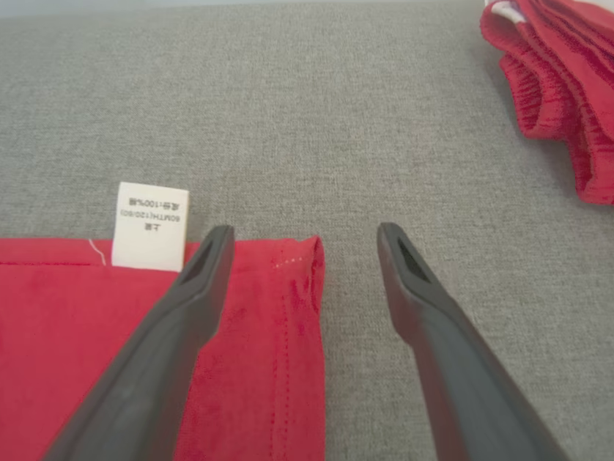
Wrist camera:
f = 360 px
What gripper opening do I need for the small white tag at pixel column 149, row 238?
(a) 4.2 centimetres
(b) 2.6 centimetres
(b) 2.6 centimetres
